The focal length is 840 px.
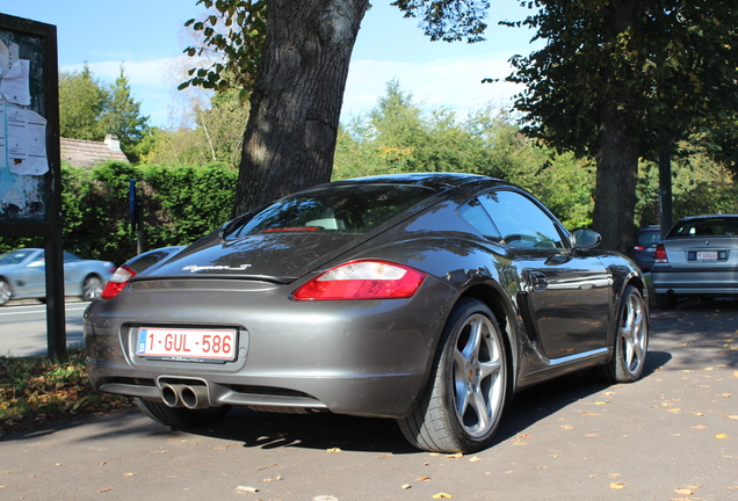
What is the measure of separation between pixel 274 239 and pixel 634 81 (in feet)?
42.5

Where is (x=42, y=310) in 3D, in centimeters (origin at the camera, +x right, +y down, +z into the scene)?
(-653, 119, 1672)

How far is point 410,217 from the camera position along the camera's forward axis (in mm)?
4328

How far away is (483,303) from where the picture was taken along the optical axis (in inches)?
168

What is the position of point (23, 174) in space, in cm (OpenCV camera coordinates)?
(-268, -59, 649)

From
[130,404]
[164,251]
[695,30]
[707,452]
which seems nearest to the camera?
[707,452]

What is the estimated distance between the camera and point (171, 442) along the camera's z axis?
14.7ft

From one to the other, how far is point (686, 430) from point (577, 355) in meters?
0.87

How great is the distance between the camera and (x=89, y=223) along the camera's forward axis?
2466 centimetres

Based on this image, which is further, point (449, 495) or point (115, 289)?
point (115, 289)

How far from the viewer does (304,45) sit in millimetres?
7277

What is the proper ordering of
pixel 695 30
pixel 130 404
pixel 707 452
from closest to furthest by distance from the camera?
pixel 707 452 < pixel 130 404 < pixel 695 30

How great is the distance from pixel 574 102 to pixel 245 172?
1177 cm

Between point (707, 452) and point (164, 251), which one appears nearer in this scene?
point (707, 452)

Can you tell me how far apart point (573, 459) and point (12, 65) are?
509cm

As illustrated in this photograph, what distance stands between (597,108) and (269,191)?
39.3 ft

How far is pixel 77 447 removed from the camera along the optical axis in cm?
443

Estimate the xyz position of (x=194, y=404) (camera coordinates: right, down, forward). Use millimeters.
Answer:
(-784, 690, 3754)

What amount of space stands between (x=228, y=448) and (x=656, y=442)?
7.18ft

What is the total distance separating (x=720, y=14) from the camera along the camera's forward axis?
15.3 metres

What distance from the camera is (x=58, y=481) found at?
3.74m

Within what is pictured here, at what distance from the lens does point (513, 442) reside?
14.1 feet

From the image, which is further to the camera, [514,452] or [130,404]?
[130,404]
